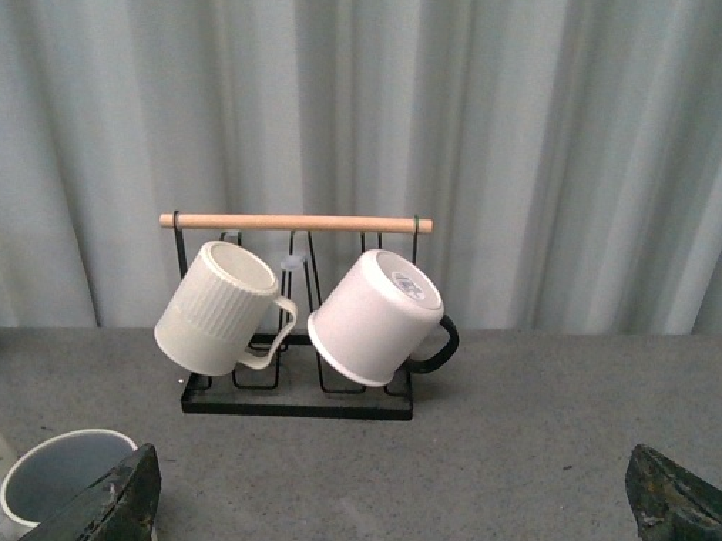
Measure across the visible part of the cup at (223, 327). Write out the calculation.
Actual size ≈ 11.4 cm
Endpoints: (198, 372), (261, 261)
Size in the image = √((261 - 198)² + (372 - 261)²) = 128 px
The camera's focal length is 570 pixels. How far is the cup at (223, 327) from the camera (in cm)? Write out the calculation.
Depth = focal length · actual size / size in the image = 570 · 11.4 / 128 = 50.8 cm
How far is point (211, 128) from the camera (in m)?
0.598
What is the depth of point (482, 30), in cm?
56.4
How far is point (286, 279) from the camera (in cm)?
53.1
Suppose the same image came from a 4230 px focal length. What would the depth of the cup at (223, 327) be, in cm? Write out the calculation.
Depth = focal length · actual size / size in the image = 4230 · 11.4 / 128 = 376.7 cm
